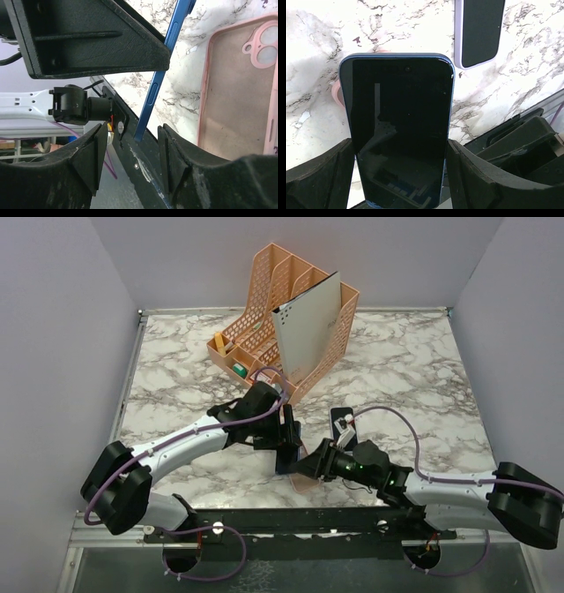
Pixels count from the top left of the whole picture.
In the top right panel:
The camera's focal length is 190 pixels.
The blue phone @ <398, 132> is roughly 2.7 inches across.
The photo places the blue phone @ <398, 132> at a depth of 5.4 inches.
